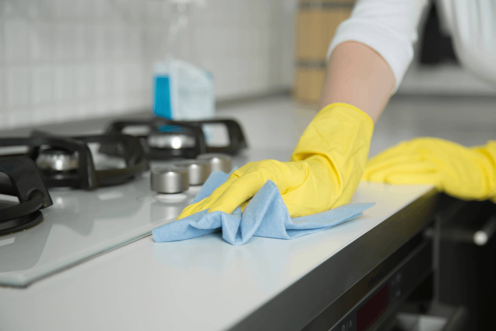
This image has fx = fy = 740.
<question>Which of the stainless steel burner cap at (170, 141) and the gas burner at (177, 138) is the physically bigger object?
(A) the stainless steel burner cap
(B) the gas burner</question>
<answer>B</answer>
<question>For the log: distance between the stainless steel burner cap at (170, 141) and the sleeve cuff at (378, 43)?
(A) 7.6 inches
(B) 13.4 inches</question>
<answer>B</answer>
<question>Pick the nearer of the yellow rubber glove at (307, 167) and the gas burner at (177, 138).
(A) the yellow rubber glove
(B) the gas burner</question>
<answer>A</answer>
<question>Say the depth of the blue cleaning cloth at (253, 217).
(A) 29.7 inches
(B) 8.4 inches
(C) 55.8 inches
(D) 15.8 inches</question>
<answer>A</answer>
